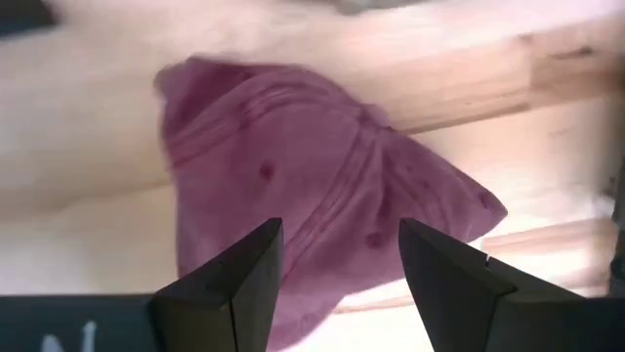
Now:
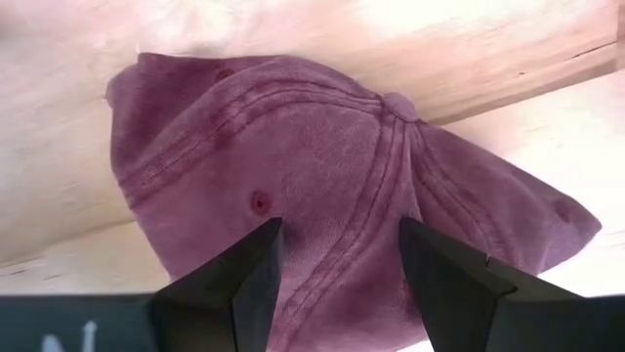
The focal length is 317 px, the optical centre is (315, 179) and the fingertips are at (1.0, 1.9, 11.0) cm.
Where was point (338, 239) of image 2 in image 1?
[319, 203]
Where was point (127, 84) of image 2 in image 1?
[179, 74]
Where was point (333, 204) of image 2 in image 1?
[318, 177]
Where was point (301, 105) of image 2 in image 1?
[304, 104]
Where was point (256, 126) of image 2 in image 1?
[269, 116]
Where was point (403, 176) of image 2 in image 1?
[373, 163]
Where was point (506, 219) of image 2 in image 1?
[448, 202]
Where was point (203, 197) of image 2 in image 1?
[226, 163]
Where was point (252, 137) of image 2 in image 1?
[266, 123]
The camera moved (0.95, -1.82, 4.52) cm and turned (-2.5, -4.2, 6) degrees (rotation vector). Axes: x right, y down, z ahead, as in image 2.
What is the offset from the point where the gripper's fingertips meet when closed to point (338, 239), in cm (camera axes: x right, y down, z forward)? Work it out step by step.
Same point in image 1: (319, 203)
Lens distortion: small
Corrected for the turn = (319, 203) rotated by (2.5, 4.2, -6) degrees = (344, 187)
Shift in y = 187 − 239 = -52 px
Pixels from centre = 187 − 179 = 8 px
Depth = (focal length × move down − pixels from centre × move ahead) / shift = (317 × (-1.82) − 8 × 4.52) / (-52) = (-576.94 − 36.16) / (-52) = -613.1 / (-52) = 11.8 cm
Right of the camera = (x − centre x) × depth / focal length = (338 − 315) × 11.8 / 317 = 0.9 cm
Down from the camera = (y − centre y) × depth / focal length = (239 − 179) × 11.8 / 317 = 2.2 cm
Offset = (right, down, depth) − fingertips = (0.9, 2.2, 11.8) − (1.0, 1.9, 11.0) = (-0.1, 0.3, 0.8) cm
Between the fingers? maybe
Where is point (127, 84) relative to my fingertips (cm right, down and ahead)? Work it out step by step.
Same point in image 1: (179, 74)
Lens distortion: small
Corrected for the turn = (179, 74) rotated by (2.5, 4.2, -6) degrees = (193, 75)
Shift in x = 193 − 127 = 66 px
Pixels from centre = 193 − 315 = -122 px
Depth = (focal length × move right − pixels from centre × move ahead) / shift = (317 × 0.95 − (-122) × 4.52) / 66 = (301.15 − (-551.44)) / 66 = 852.59 / 66 = 12.9 cm
Right of the camera = (x − centre x) × depth / focal length = (127 − 315) × 12.9 / 317 = -7.7 cm
Down from the camera = (y − centre y) × depth / focal length = (84 − 179) × 12.9 / 317 = -3.9 cm
Offset = (right, down, depth) − fingertips = (-7.7, -3.9, 12.9) − (1.0, 1.9, 11.0) = (-8.7, -5.8, 1.9) cm
Between the fingers? no
